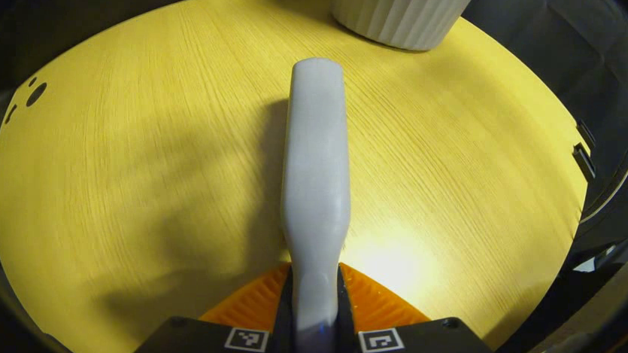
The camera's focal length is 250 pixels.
Prompt: Estimate how far from the lens the spot at (x=140, y=123) is. I need it in inches.
Response: 6.3 inches

Prompt: What's the distance from my viewpoint to the spot at (x=268, y=67) (inches)?
Response: 7.8 inches

Prompt: Tell me the distance from the viewpoint to the spot at (x=514, y=191). I need it in inches.
Response: 7.1 inches

Prompt: Need depth of the spot at (x=170, y=33) from the camera. I need it in inches.
Response: 8.1 inches

Prompt: What is the depth value of the spot at (x=248, y=311) (inches)?
Response: 3.4 inches

